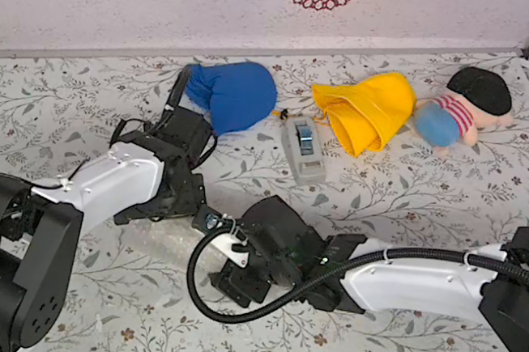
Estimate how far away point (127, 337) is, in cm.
87.3
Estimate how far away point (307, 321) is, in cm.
89.1
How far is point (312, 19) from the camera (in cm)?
123.5
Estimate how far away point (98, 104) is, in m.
1.156
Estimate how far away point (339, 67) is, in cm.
122.4
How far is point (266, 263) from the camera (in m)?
0.765
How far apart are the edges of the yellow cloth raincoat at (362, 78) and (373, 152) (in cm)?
15.2
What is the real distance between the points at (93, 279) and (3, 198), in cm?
44.0
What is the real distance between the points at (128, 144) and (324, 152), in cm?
48.0
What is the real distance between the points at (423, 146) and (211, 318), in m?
0.579
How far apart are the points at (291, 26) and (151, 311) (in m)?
0.634
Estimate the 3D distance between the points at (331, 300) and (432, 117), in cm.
51.3
